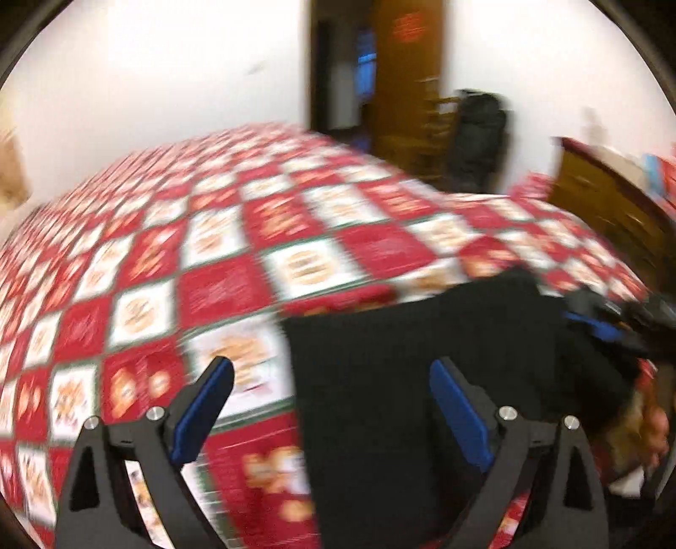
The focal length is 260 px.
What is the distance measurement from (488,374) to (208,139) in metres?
1.138

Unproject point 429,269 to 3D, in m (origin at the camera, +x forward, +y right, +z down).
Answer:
(0.246, 0.099, -0.018)

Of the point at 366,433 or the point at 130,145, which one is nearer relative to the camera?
the point at 366,433

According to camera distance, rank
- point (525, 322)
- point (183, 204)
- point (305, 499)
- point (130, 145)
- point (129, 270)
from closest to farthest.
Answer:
point (305, 499) → point (525, 322) → point (129, 270) → point (183, 204) → point (130, 145)

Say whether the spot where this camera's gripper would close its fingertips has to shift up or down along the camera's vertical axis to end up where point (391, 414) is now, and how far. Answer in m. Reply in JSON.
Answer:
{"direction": "down", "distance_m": 0.045}

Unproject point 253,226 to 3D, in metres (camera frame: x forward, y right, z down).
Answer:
(0.326, -0.102, -0.081)

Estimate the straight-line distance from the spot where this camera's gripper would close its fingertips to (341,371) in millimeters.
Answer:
45

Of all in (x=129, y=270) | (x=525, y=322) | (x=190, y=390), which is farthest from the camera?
(x=129, y=270)

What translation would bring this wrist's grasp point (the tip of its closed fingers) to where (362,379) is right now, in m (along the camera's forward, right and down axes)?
(0.033, 0.022, 0.026)

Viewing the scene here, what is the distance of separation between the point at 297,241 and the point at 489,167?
5.943 ft

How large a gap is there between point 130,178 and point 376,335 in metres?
0.855

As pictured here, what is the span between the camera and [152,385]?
0.160 metres

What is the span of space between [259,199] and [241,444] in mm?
349

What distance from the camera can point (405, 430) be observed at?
0.138 m

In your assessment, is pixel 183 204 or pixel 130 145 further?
pixel 130 145

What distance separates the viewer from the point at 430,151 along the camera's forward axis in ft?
5.550

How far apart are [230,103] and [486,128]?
2087mm

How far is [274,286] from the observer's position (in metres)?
0.243

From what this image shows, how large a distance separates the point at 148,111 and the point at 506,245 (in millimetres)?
2535

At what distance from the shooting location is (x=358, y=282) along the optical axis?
0.817ft

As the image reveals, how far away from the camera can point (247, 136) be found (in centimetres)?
77.9

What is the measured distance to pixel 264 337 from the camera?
201 mm

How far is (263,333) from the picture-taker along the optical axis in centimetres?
20.4

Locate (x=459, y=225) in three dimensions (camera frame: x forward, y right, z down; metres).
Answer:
(0.332, 0.186, -0.090)

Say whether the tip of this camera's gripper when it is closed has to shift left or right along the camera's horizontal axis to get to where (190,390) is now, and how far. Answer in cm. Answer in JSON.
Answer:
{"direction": "left", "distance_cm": 5.3}

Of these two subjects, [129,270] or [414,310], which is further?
[129,270]

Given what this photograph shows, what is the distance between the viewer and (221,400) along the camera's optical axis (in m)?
0.095
